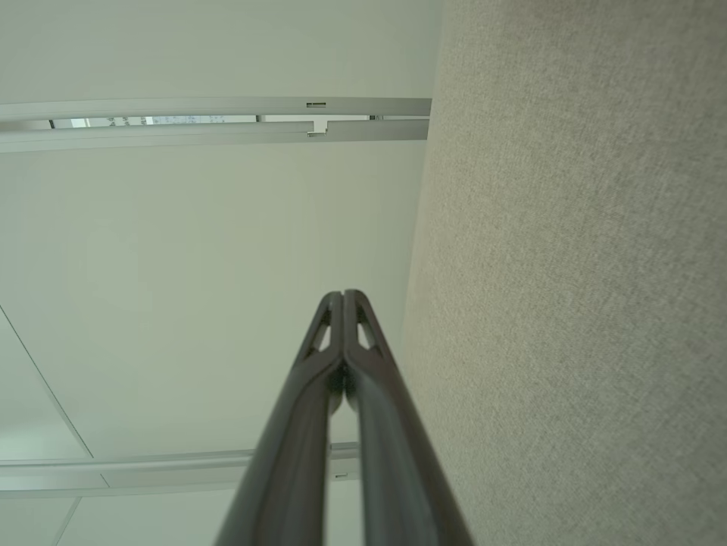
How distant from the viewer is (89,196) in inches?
26.26

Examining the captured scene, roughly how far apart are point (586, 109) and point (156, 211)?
0.734m

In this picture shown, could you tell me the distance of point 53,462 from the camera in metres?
0.984

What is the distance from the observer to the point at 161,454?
1.036 meters

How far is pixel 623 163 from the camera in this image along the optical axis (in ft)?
0.528

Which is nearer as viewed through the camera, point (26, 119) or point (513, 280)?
point (513, 280)

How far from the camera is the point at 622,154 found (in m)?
0.161

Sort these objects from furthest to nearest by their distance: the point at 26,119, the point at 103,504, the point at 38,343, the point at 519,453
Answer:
the point at 103,504 > the point at 38,343 > the point at 26,119 > the point at 519,453

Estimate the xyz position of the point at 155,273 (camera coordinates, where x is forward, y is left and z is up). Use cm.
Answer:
(76.5, 44.4, -0.1)

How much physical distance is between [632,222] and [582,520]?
15.5 cm

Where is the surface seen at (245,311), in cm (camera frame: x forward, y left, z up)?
(84.7, 27.2, -8.9)

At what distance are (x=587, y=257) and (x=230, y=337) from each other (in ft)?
2.707

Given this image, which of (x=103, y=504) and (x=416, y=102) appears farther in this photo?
(x=103, y=504)

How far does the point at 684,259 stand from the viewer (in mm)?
141

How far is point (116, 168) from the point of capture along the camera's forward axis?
0.652 m

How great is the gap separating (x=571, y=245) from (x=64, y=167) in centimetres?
80.7

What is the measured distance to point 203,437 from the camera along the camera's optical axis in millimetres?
1026

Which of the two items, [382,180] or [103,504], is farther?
[103,504]

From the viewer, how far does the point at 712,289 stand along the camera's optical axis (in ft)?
0.434

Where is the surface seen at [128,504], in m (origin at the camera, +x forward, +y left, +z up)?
(1.028, 0.690, -0.684)

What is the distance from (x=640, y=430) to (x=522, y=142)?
15.7 cm

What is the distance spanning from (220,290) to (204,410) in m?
0.385

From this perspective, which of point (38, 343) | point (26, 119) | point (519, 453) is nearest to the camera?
point (519, 453)
